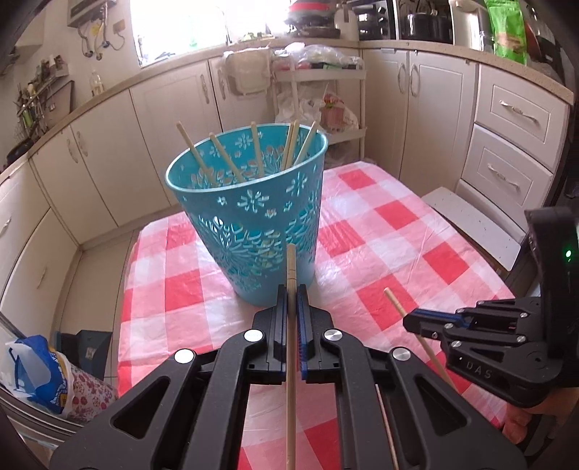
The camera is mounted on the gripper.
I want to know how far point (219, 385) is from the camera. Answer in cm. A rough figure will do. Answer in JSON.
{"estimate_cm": 5}
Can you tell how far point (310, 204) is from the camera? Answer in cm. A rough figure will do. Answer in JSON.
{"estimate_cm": 16}
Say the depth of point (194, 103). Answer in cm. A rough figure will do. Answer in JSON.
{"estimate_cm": 80}
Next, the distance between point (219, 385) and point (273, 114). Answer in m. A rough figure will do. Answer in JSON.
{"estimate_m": 1.09}
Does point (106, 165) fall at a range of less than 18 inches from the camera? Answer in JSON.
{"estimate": false}
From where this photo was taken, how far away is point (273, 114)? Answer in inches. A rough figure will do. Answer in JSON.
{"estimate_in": 37}
